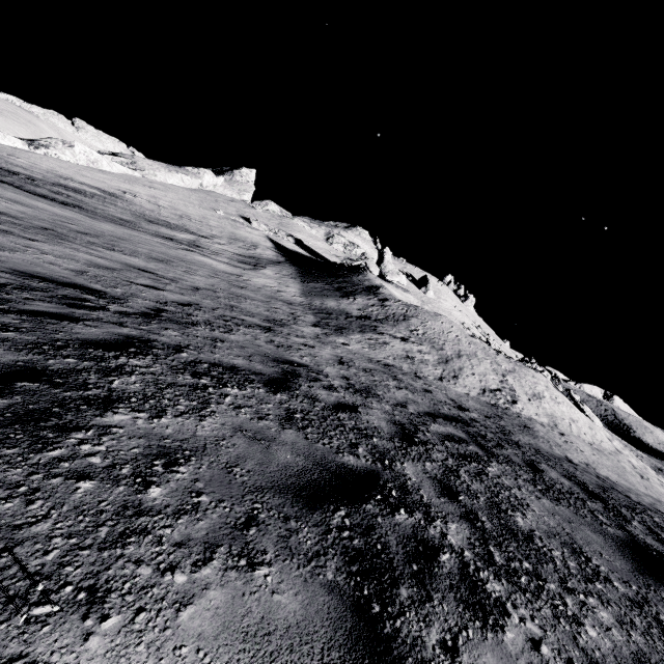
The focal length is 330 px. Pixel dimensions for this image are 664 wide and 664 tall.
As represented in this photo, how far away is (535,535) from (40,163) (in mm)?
31571

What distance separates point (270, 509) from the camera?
2.19 meters

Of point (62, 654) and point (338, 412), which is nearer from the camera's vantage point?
point (62, 654)

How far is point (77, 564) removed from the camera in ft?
4.53

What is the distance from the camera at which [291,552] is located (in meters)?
1.91

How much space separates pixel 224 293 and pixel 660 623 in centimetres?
1147

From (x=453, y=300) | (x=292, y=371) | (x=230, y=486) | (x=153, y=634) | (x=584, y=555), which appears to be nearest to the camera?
(x=153, y=634)

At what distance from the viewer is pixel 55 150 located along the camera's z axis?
2573 cm

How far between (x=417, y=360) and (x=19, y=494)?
13.6 meters

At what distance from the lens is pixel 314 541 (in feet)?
6.81

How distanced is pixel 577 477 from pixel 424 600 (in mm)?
7212

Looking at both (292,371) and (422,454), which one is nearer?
(422,454)

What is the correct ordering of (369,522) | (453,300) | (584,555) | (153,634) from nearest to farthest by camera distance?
(153,634)
(369,522)
(584,555)
(453,300)

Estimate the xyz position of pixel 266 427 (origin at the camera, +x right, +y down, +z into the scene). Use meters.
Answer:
(-0.67, 0.98, 3.40)

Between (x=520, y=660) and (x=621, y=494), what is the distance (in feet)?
26.1

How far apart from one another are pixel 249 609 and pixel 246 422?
1.93 metres

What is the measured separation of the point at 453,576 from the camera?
2.28 metres

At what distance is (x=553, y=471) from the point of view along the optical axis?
680 cm

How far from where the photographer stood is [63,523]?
1535 mm

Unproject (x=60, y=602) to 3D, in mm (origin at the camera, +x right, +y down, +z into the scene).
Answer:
(-1006, 1002, 1230)

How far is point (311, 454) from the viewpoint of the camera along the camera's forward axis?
3213mm

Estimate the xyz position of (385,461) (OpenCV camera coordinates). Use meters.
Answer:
(0.60, 1.45, 3.73)

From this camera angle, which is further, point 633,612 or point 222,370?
point 222,370
